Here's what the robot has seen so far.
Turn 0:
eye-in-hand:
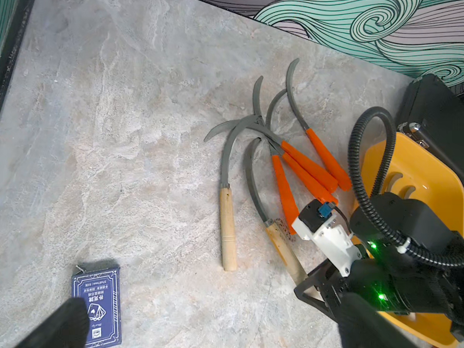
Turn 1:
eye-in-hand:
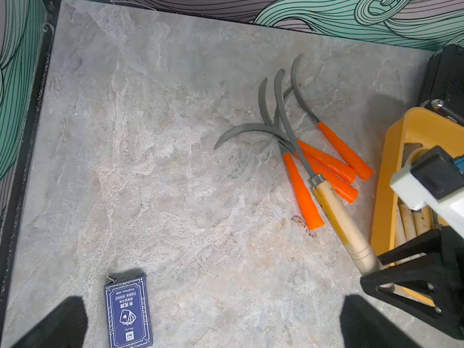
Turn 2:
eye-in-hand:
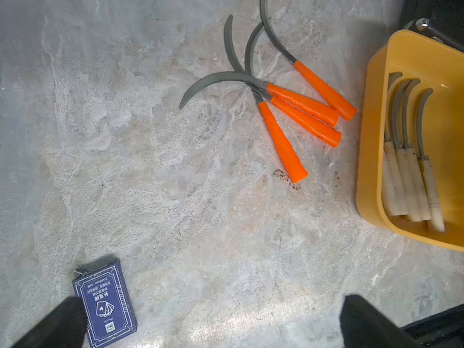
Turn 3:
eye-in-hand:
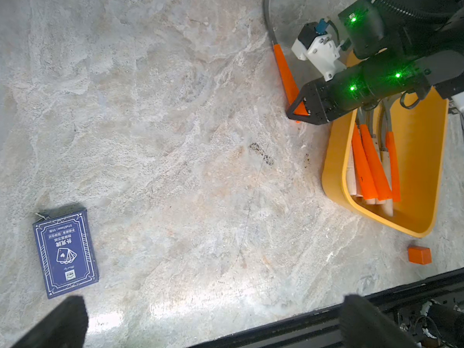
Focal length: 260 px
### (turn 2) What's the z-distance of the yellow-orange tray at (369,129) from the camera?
19.0 in

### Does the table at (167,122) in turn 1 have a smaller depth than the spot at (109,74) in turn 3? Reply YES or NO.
NO

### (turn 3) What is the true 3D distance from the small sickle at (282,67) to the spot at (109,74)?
12.1 in

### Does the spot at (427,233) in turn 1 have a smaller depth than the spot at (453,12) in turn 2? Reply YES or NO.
YES

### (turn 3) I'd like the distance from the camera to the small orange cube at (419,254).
23.7 in

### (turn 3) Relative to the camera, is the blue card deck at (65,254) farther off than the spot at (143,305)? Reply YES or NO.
NO

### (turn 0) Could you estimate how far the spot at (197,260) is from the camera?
17.0 in

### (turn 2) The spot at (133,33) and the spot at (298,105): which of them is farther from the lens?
the spot at (298,105)

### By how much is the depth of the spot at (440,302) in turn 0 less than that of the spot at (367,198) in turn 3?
9.8 in

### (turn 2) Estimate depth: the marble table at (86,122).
14.9 in

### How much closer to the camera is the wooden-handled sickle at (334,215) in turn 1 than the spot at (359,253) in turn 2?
8.1 in

